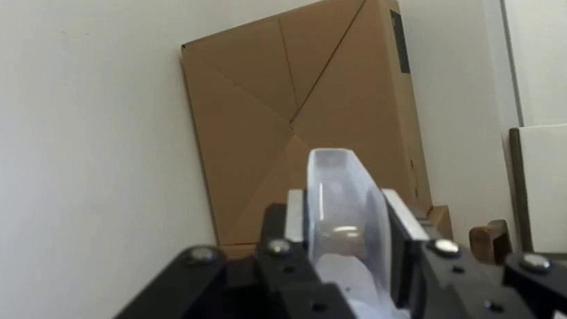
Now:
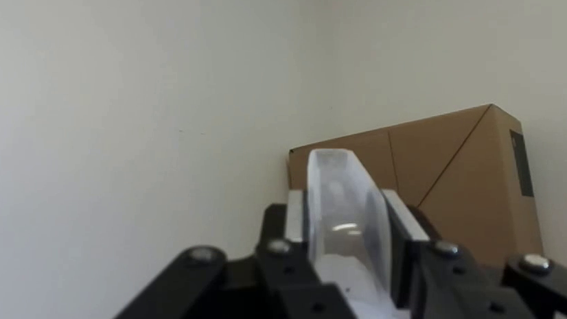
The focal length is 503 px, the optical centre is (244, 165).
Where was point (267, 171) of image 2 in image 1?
[159, 68]
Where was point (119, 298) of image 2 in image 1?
[18, 214]
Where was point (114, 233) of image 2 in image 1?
[2, 147]
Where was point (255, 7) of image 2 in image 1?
out of view
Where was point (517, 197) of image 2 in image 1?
[398, 75]
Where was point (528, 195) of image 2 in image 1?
[406, 72]
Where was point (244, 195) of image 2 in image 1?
[137, 95]
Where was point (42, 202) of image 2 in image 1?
out of view
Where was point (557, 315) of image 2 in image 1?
on the gripper
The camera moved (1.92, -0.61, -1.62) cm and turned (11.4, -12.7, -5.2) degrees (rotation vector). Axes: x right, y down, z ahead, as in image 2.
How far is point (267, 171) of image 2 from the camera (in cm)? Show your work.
Same point in image 1: (159, 68)
Lens distortion: small
With the camera's turn undone = (159, 68) rotated by (-11.4, 12.7, 5.2) degrees = (276, 168)
Shift in x = 276 − 267 = 9 px, too small to triangulate
Depth by eye ≈ 108.1 cm
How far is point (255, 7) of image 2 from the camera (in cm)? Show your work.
Same point in image 1: out of view, so can't triangulate
Depth by eye ≈ 115.8 cm
